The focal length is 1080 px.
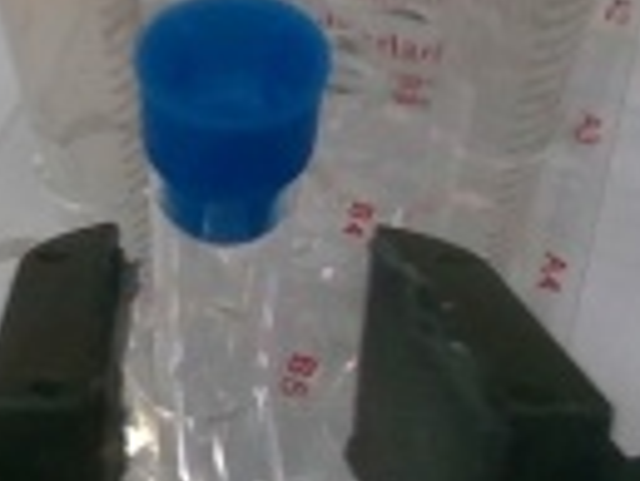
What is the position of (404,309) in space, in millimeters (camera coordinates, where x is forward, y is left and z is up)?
(95, -7, -6)

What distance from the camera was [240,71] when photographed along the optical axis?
0.301 ft

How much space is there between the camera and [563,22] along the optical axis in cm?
13.1

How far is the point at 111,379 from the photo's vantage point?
8.1 cm

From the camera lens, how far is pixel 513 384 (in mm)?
80

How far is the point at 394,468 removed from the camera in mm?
95

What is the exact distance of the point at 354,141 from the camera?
0.15 meters

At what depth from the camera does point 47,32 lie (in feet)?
0.38

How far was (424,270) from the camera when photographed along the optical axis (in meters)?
0.10

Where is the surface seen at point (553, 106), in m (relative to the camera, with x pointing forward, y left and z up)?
(0.144, -0.029, 0.017)

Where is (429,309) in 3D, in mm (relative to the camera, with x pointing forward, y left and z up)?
(92, -9, -6)

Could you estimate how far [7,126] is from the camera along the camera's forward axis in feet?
0.79
